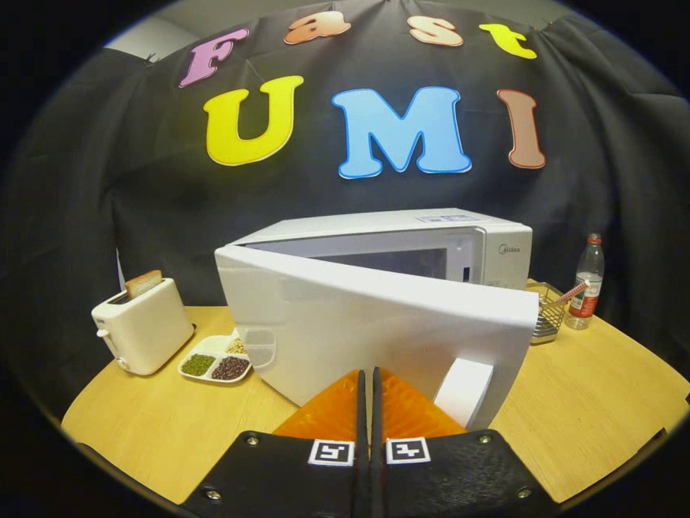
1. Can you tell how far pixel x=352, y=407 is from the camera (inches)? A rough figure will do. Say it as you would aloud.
Four inches.
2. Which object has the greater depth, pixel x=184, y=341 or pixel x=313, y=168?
Pixel x=313, y=168.
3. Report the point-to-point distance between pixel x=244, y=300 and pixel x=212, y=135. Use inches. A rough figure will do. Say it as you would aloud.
Twenty-six inches.
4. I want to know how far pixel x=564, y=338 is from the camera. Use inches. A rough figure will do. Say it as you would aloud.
Thirteen inches.
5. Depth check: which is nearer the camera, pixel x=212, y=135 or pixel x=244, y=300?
Pixel x=244, y=300.
